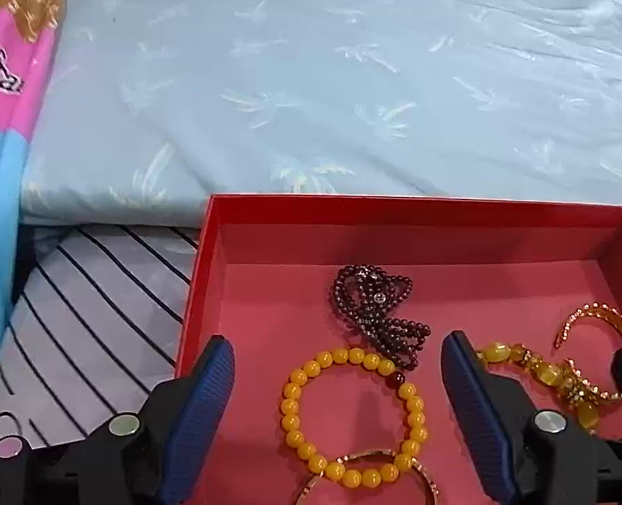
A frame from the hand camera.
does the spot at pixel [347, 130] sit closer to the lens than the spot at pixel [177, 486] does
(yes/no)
no
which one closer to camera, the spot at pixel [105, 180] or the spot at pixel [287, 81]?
spot at pixel [105, 180]
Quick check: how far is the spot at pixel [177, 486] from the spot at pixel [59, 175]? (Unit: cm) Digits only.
20.2
